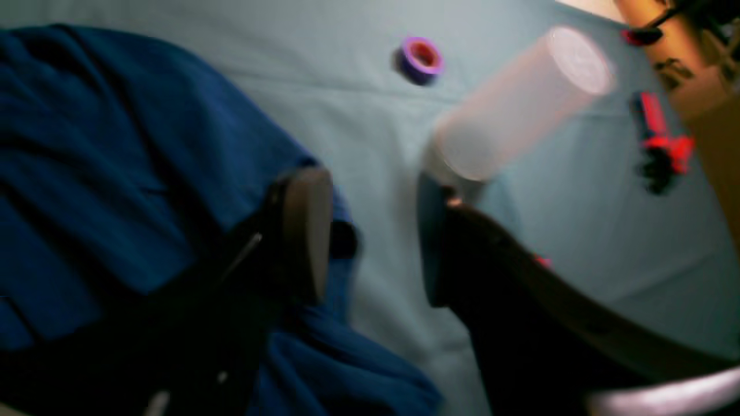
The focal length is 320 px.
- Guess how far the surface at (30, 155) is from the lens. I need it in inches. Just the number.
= 7.0
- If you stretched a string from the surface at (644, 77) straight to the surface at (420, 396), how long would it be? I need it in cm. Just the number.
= 75.8
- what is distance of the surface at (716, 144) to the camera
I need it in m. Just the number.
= 0.598
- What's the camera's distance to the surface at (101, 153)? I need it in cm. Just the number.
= 19.0
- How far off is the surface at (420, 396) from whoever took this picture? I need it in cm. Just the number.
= 21.2
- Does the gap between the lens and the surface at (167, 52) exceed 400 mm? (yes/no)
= no
